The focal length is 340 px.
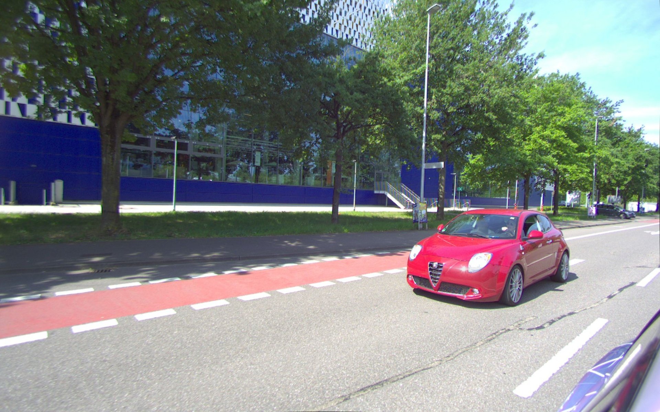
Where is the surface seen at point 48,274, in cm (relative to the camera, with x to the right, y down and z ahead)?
(-543, 137, 669)

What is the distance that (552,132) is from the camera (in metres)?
29.8

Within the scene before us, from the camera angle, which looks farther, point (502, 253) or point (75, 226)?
point (75, 226)

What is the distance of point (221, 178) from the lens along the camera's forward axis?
28.2m

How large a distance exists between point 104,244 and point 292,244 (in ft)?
17.4

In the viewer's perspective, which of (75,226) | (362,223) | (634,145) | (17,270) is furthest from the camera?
(634,145)

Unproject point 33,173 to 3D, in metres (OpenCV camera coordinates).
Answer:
(-17.71, -1.69, 20.69)

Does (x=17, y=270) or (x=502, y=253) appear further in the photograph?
(x=17, y=270)

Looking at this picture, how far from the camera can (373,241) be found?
12.1 m

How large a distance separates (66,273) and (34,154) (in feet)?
62.8

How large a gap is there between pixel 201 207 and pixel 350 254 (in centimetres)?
1600

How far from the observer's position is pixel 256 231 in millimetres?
12815

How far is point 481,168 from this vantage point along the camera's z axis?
109ft

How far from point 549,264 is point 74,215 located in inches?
689

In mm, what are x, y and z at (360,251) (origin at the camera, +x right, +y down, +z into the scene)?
(1099, 1488, 10722)

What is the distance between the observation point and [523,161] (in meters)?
30.5

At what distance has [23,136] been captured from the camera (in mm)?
20330

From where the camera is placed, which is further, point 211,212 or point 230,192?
point 230,192

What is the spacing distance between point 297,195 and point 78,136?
1765cm

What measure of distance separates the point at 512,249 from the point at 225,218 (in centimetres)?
1438

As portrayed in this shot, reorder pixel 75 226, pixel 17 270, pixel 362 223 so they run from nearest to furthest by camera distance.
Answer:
pixel 17 270 < pixel 75 226 < pixel 362 223

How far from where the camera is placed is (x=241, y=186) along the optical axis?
2938 centimetres

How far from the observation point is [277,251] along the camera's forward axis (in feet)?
31.4
